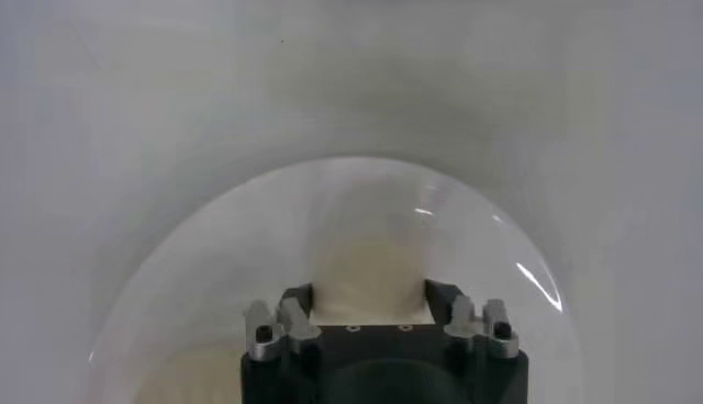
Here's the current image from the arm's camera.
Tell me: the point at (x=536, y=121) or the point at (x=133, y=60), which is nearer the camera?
the point at (x=133, y=60)
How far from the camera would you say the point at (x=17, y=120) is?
20.2 cm
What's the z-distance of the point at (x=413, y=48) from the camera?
25.1 cm
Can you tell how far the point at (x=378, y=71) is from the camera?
24.5 cm
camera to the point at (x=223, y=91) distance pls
22.5 cm
